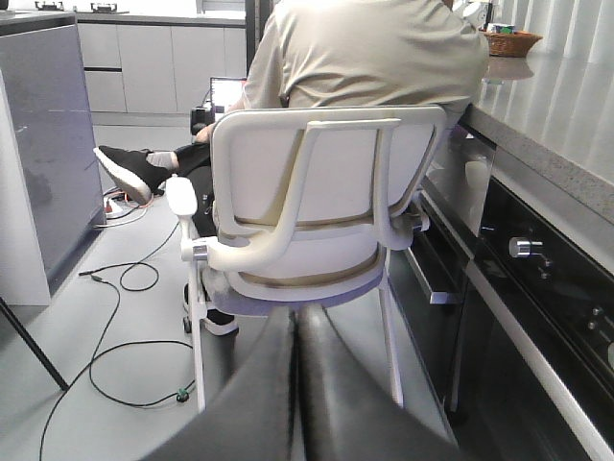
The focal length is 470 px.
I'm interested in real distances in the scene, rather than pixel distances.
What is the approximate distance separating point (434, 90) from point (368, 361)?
88.1 centimetres

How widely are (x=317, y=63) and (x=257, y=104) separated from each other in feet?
0.45

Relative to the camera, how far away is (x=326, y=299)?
1.01m

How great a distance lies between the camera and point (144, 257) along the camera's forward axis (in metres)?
1.97

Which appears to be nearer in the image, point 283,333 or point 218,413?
point 218,413

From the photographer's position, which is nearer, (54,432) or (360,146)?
(360,146)

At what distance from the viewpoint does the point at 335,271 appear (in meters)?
1.02

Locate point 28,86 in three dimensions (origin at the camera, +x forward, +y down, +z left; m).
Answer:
(1.515, -0.387, 0.847)

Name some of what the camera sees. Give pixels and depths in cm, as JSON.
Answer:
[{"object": "white chair", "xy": [308, 202], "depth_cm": 85.8}, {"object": "grey cabinet", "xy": [43, 144], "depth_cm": 163.1}]

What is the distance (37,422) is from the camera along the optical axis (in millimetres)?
1200

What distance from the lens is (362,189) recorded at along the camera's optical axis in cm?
83.7

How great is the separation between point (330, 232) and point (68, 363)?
97.5 centimetres

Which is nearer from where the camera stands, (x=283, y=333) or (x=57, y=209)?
(x=283, y=333)

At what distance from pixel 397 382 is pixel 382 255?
1.368 ft

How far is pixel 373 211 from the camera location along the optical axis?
2.863ft

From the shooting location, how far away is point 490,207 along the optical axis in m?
0.88

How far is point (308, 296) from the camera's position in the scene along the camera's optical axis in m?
0.99

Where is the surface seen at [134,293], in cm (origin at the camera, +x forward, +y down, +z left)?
(173.5, 30.7, 58.6)
